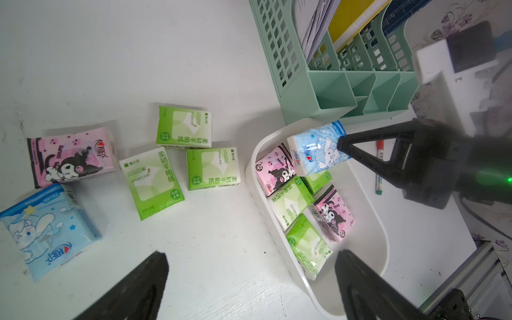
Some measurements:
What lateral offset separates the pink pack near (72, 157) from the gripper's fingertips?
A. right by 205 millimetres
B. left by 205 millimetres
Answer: B
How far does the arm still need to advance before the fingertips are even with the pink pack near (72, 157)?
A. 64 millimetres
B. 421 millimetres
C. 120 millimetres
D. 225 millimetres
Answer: C
